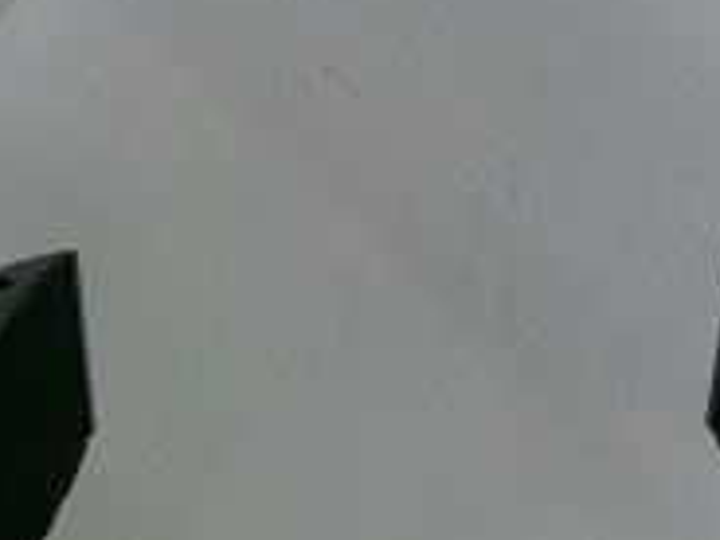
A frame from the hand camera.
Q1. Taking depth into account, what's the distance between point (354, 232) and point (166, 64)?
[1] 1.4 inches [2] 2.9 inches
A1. 2

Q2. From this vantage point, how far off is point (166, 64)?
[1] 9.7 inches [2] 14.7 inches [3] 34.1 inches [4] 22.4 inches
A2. 1

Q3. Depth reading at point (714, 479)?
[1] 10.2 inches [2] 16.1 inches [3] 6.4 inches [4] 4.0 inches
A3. 1

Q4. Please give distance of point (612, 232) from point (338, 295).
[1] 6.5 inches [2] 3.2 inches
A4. 2

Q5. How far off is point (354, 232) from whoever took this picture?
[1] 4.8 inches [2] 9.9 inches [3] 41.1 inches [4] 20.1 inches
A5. 2

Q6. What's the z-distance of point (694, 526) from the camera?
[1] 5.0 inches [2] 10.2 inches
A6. 2

